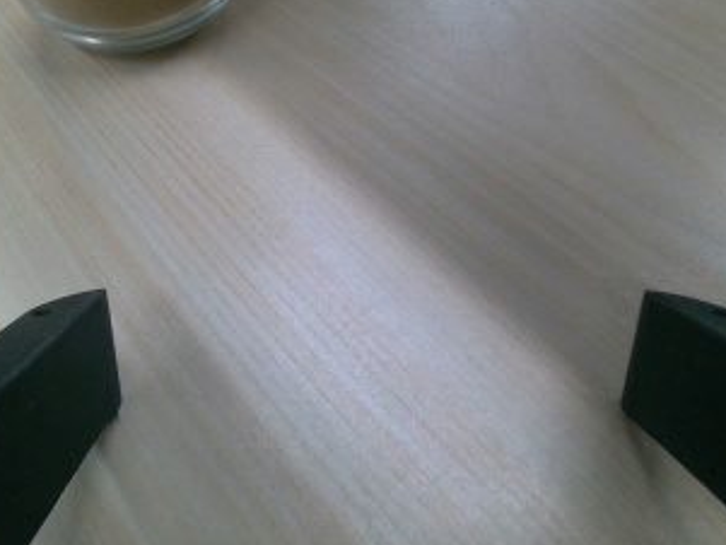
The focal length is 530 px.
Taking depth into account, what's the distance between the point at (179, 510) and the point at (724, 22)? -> 22.9 centimeters
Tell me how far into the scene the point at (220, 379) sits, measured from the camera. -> 13.0 centimeters
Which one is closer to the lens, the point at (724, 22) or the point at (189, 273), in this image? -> the point at (189, 273)
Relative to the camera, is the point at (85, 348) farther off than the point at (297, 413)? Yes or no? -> no
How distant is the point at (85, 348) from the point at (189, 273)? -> 5.9 centimeters
